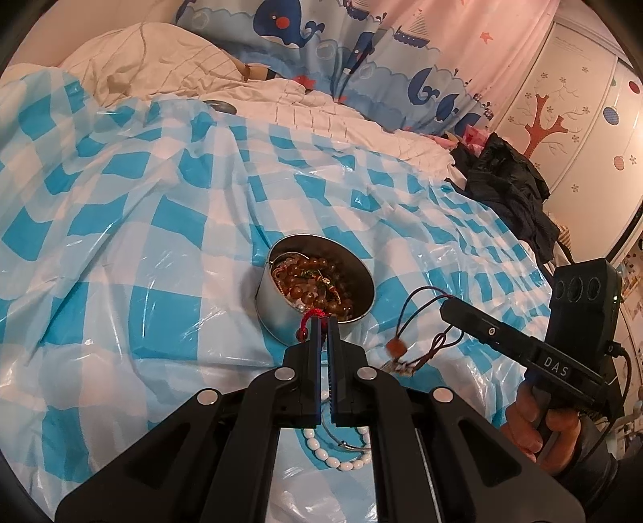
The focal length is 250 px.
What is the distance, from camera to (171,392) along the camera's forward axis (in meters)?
0.133

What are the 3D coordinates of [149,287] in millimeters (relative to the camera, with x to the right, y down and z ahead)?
(-126, 19, 153)

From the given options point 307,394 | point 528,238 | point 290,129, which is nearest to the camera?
point 307,394

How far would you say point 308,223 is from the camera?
30.9 cm

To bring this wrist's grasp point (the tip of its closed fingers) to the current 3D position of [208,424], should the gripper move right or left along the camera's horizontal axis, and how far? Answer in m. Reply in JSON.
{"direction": "left", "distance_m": 0.030}

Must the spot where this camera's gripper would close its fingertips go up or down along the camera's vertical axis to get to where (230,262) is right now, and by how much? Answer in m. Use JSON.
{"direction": "up", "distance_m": 0.034}

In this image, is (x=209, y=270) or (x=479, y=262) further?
(x=479, y=262)

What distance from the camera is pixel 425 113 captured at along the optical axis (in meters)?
0.969

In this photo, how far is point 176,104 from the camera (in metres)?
0.313

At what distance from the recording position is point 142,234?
16.5cm

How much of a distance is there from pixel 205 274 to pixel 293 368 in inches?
5.42

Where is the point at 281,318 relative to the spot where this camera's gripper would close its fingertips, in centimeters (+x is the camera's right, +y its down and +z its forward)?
(-2.8, 0.7, 5.2)

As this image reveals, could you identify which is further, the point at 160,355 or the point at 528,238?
the point at 528,238

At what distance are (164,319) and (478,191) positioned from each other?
3.264 feet

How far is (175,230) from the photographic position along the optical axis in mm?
190

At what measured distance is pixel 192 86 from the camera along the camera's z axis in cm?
51.5

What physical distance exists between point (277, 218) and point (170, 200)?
129mm

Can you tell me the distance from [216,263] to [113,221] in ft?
0.337

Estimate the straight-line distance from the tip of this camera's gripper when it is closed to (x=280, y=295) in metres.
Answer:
0.052

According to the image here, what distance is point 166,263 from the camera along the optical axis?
6.65 inches

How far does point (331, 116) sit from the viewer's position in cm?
68.3

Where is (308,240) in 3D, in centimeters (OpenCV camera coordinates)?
(-1.0, -2.1, 23.6)

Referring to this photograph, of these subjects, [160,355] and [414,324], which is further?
[414,324]

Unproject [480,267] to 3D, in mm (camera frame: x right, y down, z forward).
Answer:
(315, 11, 412)

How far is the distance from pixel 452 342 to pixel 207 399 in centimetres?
28.1

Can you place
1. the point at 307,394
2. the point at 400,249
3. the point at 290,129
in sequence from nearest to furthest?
1. the point at 307,394
2. the point at 400,249
3. the point at 290,129

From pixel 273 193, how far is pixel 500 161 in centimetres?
106.8
